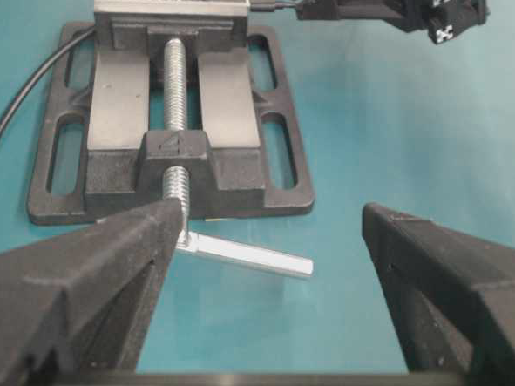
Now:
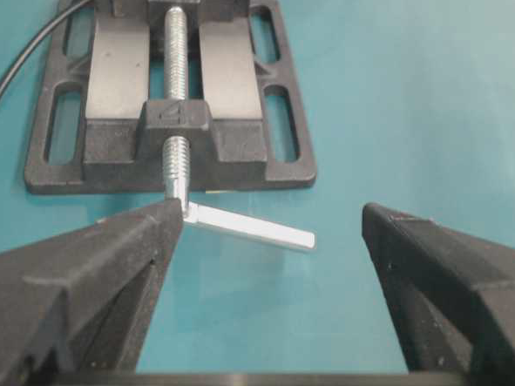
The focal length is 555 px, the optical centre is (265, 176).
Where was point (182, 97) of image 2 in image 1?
[181, 127]
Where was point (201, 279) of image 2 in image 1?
[202, 307]
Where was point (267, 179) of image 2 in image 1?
[265, 206]
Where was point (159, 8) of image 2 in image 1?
[158, 40]
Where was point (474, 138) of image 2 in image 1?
[470, 161]
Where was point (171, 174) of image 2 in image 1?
hidden
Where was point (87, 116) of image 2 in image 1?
[89, 147]
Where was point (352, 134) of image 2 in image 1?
[349, 160]
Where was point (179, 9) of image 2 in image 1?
[177, 40]
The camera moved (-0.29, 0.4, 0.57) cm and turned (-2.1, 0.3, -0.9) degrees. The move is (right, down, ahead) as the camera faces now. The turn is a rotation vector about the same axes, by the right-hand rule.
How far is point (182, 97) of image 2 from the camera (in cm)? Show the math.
Same point in image 1: (181, 127)
Lens distortion: small
Without the rotation = (181, 127) rotated by (2.1, -0.3, 0.9) degrees = (179, 105)
Disparity in y = 105 − 97 = 8 px, too small to triangulate
Depth ≈ 30.9 cm
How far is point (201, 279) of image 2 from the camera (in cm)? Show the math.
Same point in image 1: (202, 307)
Lens distortion: small
Without the rotation = (202, 307) rotated by (2.1, -0.3, 0.9) degrees = (198, 285)
Disparity in y = 285 − 279 = 6 px, too small to triangulate
Depth ≈ 29.4 cm
